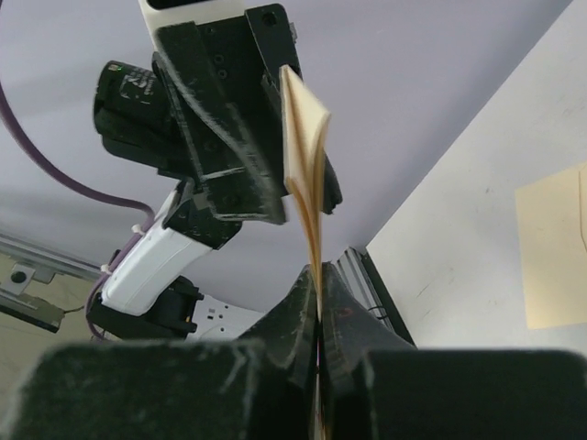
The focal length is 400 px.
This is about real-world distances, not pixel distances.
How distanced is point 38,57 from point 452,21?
0.679 metres

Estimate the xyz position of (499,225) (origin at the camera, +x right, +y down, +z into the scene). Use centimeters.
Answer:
(31.6, 0.9, 58.3)

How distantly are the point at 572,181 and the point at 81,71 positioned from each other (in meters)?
0.754

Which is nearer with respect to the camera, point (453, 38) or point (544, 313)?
point (544, 313)

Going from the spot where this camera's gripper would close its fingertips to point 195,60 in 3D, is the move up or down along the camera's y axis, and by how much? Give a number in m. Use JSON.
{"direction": "up", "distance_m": 0.102}

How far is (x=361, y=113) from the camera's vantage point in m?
0.745

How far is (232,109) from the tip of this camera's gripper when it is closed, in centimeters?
10.3

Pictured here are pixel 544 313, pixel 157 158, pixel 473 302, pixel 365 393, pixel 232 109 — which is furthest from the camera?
pixel 473 302

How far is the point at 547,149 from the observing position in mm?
565

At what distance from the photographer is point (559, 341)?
1.436ft

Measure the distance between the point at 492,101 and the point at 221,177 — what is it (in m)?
0.670

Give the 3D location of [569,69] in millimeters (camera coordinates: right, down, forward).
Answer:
(436, -239, 591)

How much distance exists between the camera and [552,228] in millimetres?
505

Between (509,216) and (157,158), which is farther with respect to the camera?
(509,216)

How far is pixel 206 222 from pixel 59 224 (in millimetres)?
555

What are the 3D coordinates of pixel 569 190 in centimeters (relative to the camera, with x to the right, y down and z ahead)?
(37.5, -4.1, 50.8)

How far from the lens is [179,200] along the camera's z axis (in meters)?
0.395

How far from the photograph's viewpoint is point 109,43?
64.0 cm

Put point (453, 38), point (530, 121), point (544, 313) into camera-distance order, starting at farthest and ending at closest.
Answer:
point (453, 38), point (530, 121), point (544, 313)

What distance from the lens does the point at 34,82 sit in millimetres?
656

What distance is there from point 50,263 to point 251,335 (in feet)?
2.813

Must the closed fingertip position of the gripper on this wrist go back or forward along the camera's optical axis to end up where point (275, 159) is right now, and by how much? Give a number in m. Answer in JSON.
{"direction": "forward", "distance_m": 0.059}

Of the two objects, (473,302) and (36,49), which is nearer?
(473,302)

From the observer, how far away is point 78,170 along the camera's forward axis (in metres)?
0.737

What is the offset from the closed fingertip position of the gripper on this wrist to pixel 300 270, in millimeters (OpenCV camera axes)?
(8, 100, 781)

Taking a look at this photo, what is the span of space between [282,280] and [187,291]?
413mm

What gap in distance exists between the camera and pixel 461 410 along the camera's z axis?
1.12 inches
